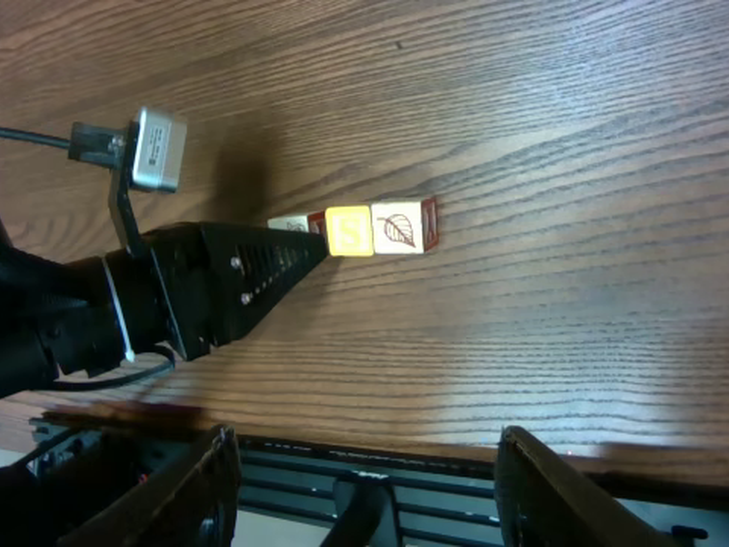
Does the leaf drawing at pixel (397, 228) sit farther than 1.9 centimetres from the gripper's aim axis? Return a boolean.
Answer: True
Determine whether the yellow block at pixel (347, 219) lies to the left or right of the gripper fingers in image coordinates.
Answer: Left
